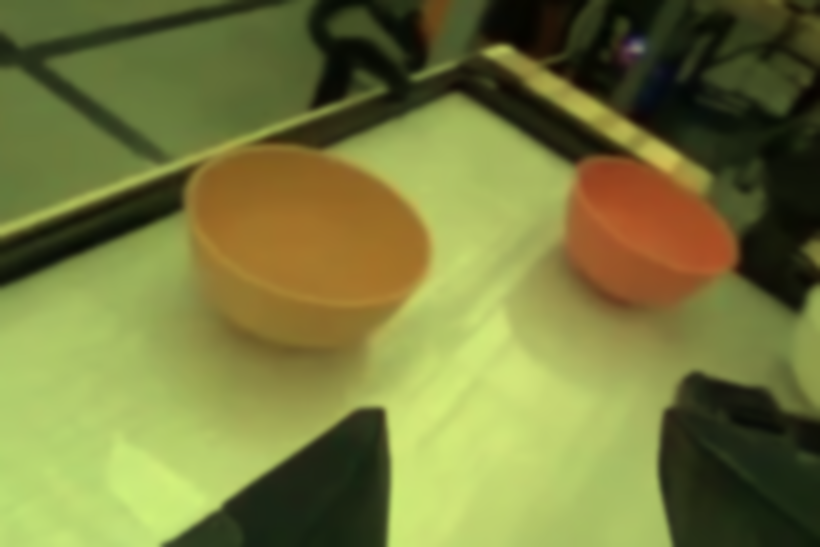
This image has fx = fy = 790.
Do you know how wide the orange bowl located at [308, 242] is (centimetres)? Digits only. 15
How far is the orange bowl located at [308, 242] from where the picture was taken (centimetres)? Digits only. 55
